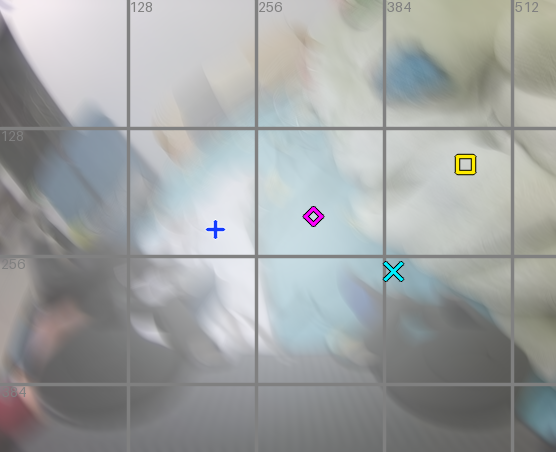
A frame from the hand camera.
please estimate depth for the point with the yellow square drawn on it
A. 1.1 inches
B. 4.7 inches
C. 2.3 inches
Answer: B
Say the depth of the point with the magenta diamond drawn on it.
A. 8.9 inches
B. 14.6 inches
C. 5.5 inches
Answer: B
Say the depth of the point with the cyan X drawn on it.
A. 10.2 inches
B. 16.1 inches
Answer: A
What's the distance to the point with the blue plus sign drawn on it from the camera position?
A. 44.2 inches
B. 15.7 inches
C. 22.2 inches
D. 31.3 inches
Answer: B
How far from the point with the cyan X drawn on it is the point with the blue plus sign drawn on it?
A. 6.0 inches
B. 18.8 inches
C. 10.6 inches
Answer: C
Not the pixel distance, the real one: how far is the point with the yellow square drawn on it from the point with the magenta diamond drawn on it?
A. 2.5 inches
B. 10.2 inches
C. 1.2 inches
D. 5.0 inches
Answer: B
